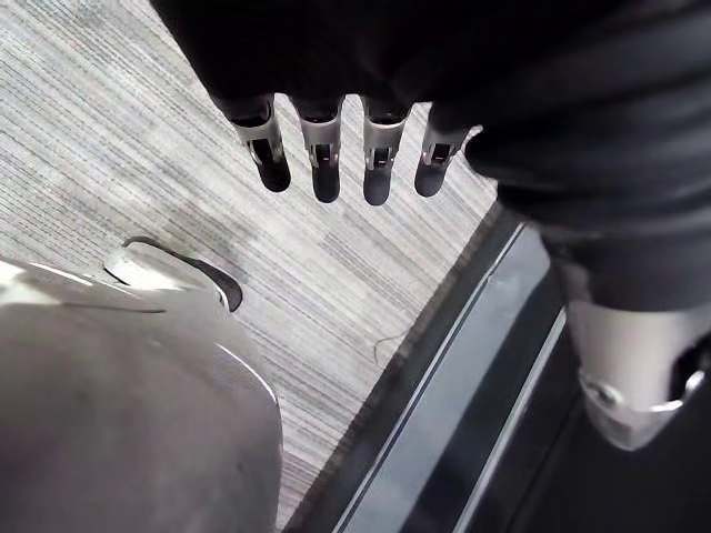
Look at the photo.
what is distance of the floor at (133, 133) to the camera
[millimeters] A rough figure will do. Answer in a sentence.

From the lens, the floor at (133, 133) is about 489 mm away.

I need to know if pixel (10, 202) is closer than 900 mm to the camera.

yes

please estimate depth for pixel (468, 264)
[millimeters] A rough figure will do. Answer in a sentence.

The camera depth at pixel (468, 264) is 690 mm.

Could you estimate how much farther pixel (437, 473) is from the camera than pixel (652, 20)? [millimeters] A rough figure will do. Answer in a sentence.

The distance from the camera to pixel (437, 473) minus the distance to pixel (652, 20) comes out to 500 mm.

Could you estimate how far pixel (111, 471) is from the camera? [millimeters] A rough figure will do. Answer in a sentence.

Pixel (111, 471) appears at a camera distance of 94 mm.

